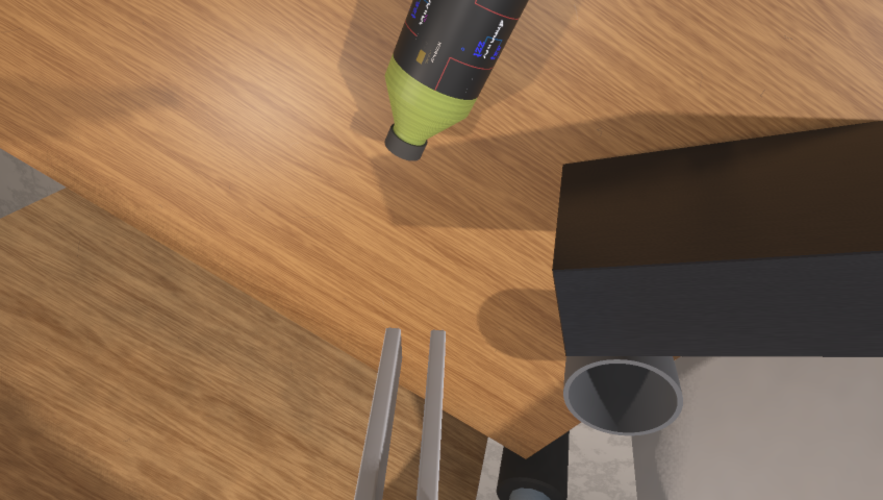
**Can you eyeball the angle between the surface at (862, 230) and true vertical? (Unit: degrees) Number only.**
0

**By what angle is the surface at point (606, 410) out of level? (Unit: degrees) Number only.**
89

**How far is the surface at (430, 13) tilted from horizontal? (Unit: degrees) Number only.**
26

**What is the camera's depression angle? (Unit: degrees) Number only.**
53

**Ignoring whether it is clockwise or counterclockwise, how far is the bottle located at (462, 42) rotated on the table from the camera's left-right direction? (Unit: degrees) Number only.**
64

